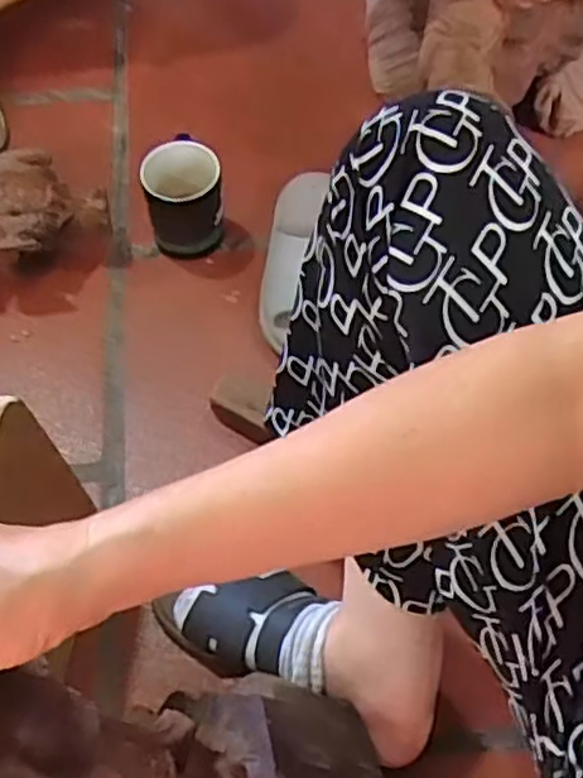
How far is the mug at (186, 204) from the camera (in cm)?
83.2
